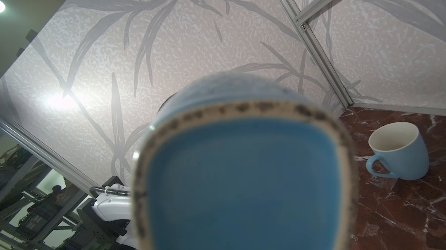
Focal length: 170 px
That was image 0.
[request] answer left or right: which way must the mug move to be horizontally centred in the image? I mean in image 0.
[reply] Left.
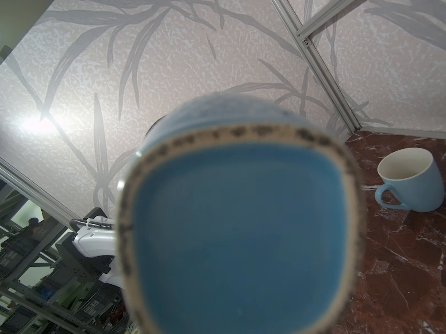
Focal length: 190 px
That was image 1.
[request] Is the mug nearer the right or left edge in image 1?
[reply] Right.
